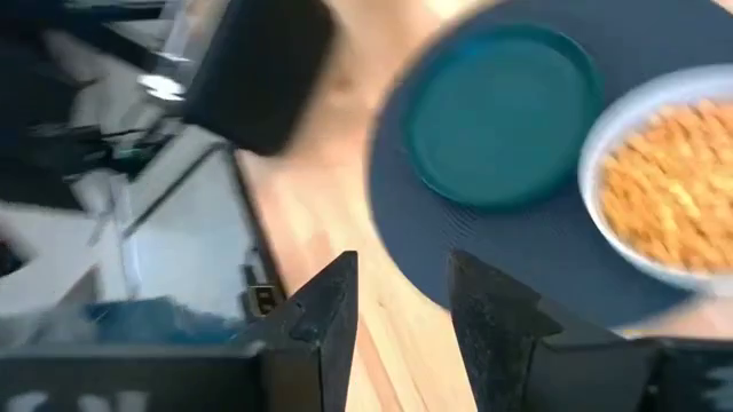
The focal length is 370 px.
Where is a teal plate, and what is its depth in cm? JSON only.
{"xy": [507, 103], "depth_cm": 39.3}
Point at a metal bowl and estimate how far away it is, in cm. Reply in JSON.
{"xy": [685, 86], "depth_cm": 27.5}
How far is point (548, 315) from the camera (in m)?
0.066
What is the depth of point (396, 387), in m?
0.412
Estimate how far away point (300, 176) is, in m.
0.551
